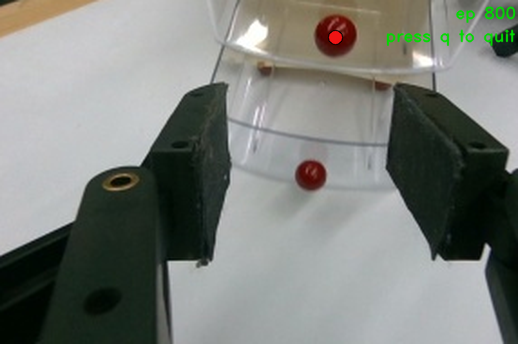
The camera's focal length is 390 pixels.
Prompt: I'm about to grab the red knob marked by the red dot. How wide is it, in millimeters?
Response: 16

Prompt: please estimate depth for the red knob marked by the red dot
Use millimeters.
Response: 159

